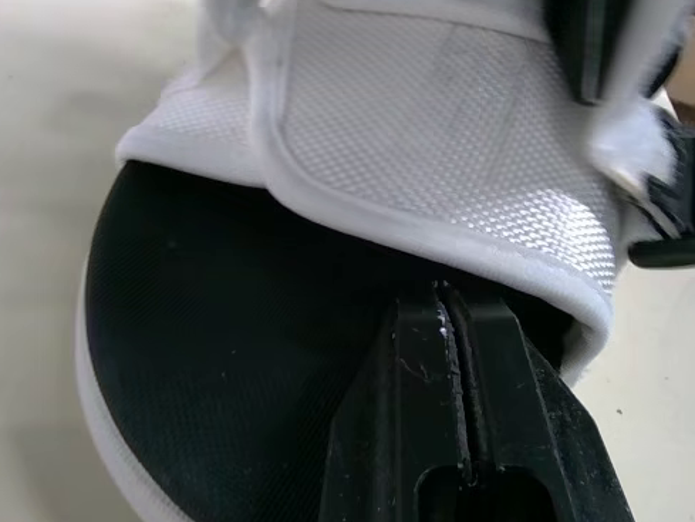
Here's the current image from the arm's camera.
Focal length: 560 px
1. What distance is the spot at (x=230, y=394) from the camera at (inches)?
Looks like 3.6 in.
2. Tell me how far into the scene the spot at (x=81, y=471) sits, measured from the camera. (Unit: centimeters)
Looks like 9.5 cm.
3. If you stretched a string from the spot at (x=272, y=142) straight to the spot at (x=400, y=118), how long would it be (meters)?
Roughly 0.021 m.
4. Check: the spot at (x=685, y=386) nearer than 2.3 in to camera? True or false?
False.
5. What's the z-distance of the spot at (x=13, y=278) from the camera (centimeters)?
Close to 12.6 cm.
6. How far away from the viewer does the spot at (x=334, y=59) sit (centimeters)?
I'd say 9.9 cm.
